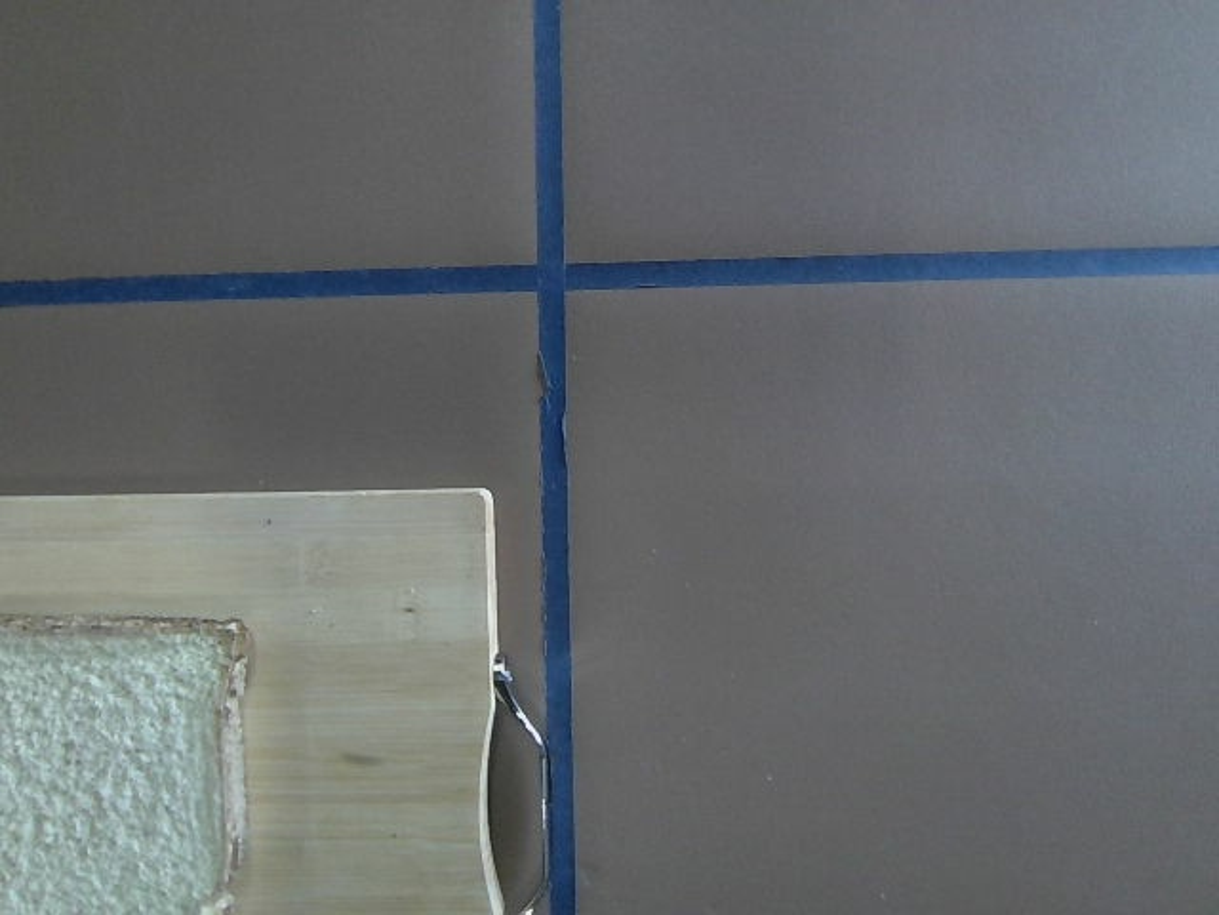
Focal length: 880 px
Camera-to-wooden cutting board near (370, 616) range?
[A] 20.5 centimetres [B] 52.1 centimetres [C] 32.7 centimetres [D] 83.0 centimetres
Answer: [C] 32.7 centimetres
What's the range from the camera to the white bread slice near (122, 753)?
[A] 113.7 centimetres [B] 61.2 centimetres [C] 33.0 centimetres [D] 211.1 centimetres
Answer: [C] 33.0 centimetres
